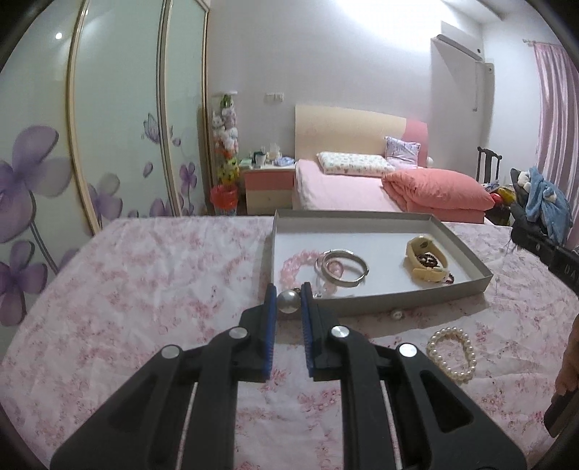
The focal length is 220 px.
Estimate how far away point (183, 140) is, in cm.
147.8
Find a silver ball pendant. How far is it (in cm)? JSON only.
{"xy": [288, 300], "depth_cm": 11.8}
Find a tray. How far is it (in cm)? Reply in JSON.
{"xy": [379, 237], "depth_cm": 37.3}
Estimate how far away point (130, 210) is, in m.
0.950
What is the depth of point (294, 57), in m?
1.614
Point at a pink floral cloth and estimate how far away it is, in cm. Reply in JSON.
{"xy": [149, 284], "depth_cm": 25.9}
